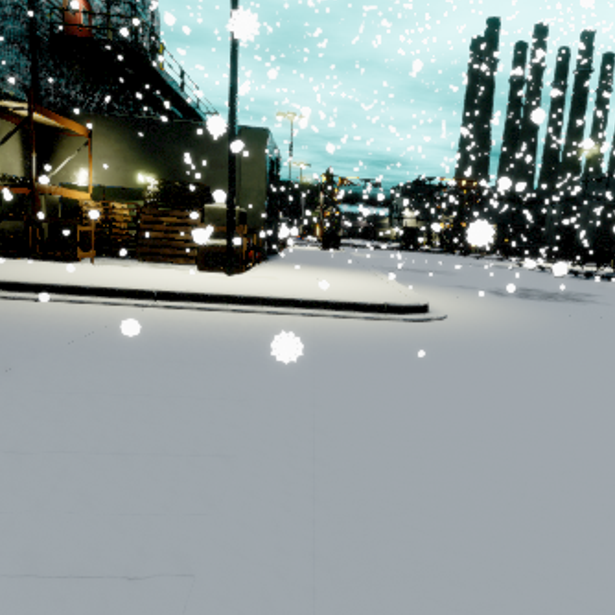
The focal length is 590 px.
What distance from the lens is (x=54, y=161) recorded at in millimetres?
23729

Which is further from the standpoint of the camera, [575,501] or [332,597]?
[575,501]

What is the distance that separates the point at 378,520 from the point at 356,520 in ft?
0.40

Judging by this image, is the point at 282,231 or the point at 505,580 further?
the point at 282,231

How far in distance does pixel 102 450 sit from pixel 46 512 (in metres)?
0.92

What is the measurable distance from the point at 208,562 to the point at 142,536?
0.43 metres

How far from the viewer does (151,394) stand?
17.7 ft

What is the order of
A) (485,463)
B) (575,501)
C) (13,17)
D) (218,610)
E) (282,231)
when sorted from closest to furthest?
(218,610) < (575,501) < (485,463) < (282,231) < (13,17)

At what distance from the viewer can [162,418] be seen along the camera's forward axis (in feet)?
15.5

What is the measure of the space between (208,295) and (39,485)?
805cm

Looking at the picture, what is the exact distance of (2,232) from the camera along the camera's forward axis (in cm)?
2125

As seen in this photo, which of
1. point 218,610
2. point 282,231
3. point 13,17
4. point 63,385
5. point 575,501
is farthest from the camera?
point 13,17

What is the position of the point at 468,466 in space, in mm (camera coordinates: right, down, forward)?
(1120, 1110, 3865)

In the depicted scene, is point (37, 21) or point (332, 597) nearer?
point (332, 597)

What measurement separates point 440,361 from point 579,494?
4004 mm

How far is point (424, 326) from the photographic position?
10507 millimetres

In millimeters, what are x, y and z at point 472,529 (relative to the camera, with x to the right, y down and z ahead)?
(896, 1209, 2995)

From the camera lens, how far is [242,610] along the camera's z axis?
233 cm

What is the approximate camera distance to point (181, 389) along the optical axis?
562cm

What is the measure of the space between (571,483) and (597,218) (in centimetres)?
3352

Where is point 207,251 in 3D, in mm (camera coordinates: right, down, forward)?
(-2544, -1388, 16477)

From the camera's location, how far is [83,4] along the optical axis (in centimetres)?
2779

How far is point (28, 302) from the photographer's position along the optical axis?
10.8 meters
